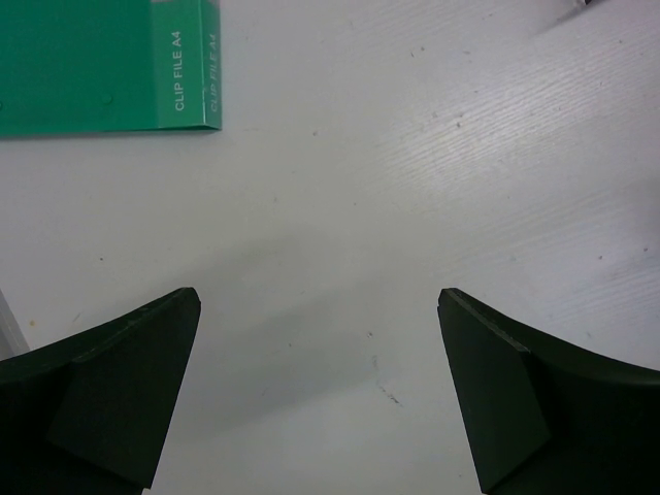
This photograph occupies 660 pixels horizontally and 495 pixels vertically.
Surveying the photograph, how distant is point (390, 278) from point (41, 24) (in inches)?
12.00

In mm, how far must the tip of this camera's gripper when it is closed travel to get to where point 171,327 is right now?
51

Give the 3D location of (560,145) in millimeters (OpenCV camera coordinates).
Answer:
(157, -74, 275)

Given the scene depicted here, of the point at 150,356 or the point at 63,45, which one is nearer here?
the point at 150,356

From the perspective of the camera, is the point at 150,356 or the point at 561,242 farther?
the point at 561,242

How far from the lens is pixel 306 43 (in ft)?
0.92

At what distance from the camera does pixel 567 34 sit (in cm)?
26.7

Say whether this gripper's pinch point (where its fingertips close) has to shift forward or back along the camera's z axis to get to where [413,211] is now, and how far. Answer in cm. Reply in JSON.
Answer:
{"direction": "forward", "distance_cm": 13.8}

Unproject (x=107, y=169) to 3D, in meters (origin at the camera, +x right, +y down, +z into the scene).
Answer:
(-0.170, -0.063, 0.301)

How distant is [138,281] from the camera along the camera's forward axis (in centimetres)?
30.9

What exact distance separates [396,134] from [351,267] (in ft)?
0.33

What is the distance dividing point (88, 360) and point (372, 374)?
244 mm

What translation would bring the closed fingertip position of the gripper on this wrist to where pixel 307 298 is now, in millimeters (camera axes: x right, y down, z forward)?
(-13, 17, 151)

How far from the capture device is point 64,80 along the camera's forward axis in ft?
0.93

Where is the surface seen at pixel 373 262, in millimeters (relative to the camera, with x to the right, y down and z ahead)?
(30, 7, 294)

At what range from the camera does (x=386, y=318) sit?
11.72 inches

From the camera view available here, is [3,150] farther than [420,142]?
Yes

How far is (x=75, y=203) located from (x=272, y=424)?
0.23m

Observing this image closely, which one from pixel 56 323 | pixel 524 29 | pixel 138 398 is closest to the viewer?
pixel 138 398

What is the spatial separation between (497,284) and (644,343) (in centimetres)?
11.3

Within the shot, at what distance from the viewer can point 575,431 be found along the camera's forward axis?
66 mm

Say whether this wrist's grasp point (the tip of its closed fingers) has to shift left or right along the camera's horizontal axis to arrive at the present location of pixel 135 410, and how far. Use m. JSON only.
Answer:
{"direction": "left", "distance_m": 0.046}

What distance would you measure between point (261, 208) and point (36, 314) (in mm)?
204

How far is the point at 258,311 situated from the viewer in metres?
0.30

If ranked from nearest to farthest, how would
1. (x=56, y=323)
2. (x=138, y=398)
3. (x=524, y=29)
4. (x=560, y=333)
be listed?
(x=138, y=398)
(x=524, y=29)
(x=560, y=333)
(x=56, y=323)

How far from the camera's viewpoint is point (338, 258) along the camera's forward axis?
0.29 metres

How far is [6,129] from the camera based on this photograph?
293 mm
